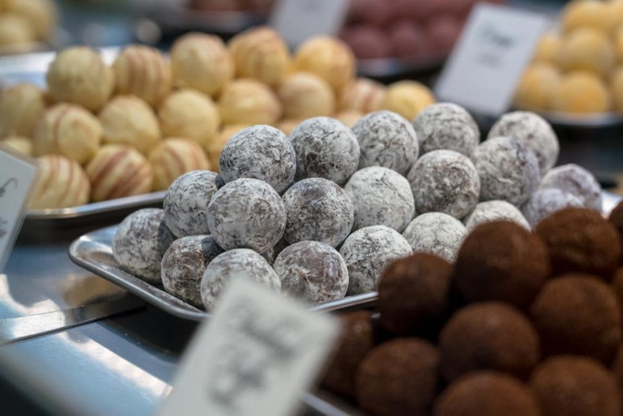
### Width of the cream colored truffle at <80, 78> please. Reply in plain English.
For the cream colored truffle at <80, 78>, the width is 1.1 inches.

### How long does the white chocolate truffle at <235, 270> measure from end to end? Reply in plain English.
The span of the white chocolate truffle at <235, 270> along its longest direction is 1.0 inches.

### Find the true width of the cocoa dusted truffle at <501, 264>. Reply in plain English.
The width of the cocoa dusted truffle at <501, 264> is 1.1 inches.

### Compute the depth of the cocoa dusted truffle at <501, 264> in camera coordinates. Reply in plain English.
The camera is separated from the cocoa dusted truffle at <501, 264> by 14.1 inches.

